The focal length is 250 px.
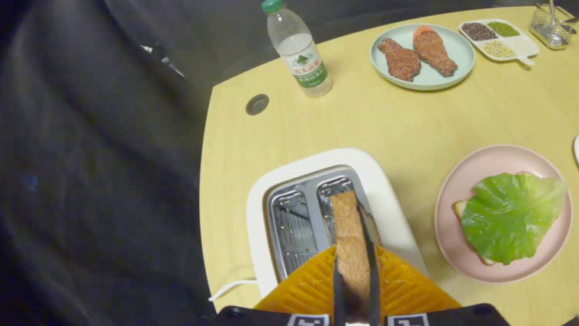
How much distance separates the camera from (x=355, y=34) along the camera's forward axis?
0.525 m

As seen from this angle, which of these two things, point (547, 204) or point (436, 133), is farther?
point (436, 133)

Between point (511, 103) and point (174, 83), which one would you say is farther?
point (174, 83)

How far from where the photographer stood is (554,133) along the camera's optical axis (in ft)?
0.738

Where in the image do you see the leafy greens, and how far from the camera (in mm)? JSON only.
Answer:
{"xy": [512, 214], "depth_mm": 210}

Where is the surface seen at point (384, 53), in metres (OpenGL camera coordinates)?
(0.176, 0.252, -0.424)

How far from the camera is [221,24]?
56.7cm

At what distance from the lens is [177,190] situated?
0.613 meters

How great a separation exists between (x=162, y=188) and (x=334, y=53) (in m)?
0.561

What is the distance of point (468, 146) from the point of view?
11.70 inches

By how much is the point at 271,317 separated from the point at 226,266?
0.362 m

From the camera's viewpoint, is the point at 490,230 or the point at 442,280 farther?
the point at 442,280

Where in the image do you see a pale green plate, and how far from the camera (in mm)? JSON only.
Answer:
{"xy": [386, 69], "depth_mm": 411}

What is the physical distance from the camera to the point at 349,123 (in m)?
0.409

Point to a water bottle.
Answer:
(297, 50)

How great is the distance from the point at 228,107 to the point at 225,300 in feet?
1.528

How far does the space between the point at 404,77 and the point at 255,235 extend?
375 millimetres

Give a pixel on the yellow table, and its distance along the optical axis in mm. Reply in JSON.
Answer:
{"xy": [416, 119], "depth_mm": 356}

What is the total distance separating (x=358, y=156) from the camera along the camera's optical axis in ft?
0.631

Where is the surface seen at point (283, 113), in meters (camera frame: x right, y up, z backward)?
(-0.015, 0.110, -0.485)

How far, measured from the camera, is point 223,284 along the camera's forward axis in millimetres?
380

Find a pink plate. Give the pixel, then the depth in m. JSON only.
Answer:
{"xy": [455, 234], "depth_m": 0.251}

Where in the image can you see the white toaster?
(394, 202)
